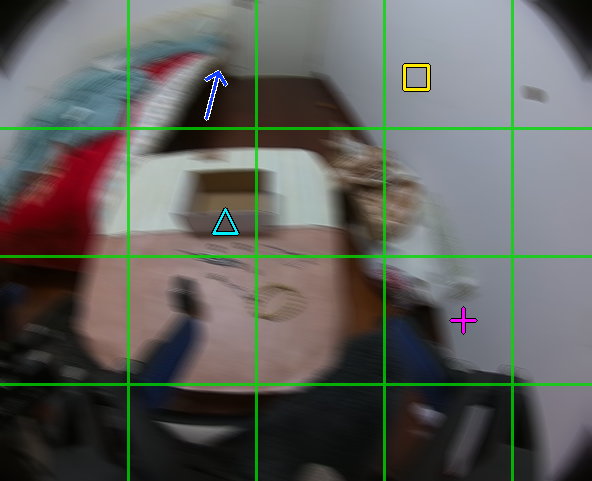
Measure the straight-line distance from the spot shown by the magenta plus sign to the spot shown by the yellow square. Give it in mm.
About 1045 millimeters.
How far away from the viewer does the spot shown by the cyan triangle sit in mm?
About 431 millimeters.
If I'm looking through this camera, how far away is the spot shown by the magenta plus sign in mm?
About 653 millimeters.
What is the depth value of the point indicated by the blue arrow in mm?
About 1682 millimeters.
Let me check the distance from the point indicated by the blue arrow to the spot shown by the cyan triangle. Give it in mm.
About 2239 millimeters.
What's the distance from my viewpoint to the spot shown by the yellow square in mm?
About 688 millimeters.
